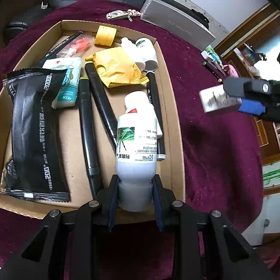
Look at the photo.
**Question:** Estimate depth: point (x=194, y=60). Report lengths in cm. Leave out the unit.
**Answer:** 35.4

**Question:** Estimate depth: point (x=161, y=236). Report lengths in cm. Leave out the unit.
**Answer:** 13.5

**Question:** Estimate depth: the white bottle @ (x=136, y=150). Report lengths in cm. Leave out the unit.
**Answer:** 9.6

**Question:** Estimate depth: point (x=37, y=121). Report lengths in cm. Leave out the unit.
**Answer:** 8.3

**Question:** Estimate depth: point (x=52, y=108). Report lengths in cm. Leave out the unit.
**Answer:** 10.1

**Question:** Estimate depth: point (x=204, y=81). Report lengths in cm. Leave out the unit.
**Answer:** 31.7

